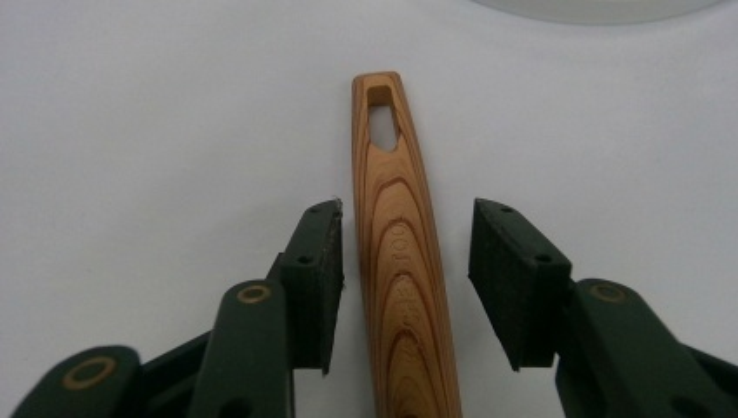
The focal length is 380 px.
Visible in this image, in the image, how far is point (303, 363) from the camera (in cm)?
7.2

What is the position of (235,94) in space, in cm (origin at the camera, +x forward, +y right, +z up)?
(13.1, -4.6, 4.0)

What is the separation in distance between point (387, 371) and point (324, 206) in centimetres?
4.2

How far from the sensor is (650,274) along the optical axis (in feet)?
0.382

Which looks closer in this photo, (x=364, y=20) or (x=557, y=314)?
(x=557, y=314)

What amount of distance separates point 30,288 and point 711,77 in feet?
0.774

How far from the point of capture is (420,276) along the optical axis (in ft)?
0.321

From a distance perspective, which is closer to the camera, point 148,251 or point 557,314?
point 557,314

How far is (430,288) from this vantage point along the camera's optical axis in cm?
9.5

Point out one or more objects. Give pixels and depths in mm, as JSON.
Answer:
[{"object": "wooden handle", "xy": [401, 262], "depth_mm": 98}]

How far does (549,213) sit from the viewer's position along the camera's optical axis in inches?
4.76

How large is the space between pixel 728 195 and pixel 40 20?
246 mm

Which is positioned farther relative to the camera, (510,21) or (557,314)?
(510,21)

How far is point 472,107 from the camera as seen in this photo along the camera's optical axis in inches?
5.05

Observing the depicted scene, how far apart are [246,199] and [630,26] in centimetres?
14.7

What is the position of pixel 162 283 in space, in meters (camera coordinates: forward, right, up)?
(0.119, -0.066, -0.023)

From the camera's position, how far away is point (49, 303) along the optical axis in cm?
11.9

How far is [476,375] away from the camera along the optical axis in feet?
0.368
